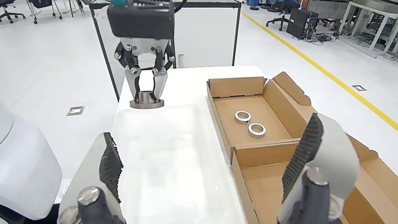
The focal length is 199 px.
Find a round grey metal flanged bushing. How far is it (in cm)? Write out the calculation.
Position in the image: (146, 103)
Opposite edges: (134, 100), (162, 100)
Size in the image = 162 − 134 = 28 px
True size ≈ 4.4 cm
Depth = focal length × true size ÷ size in the image = 199 × 4.4 ÷ 28 = 31.3 cm
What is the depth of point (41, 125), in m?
1.491
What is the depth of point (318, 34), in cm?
367.5
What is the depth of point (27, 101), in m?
1.711
